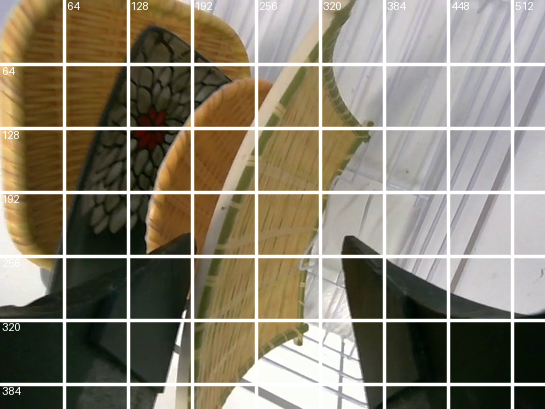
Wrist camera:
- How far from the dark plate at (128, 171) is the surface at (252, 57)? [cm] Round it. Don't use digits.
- twenty-one centimetres
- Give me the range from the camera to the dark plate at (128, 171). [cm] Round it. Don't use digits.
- twenty-one centimetres
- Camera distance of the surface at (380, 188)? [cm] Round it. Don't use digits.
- thirty-four centimetres
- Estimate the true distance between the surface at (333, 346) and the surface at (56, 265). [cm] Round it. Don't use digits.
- twenty-seven centimetres
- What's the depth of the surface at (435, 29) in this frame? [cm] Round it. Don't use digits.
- thirty-three centimetres
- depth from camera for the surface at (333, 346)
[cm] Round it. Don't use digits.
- thirty-five centimetres
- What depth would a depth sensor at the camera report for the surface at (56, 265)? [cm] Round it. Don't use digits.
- seventeen centimetres
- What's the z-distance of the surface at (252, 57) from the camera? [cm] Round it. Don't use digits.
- thirty-six centimetres
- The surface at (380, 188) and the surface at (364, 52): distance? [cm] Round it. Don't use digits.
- fourteen centimetres
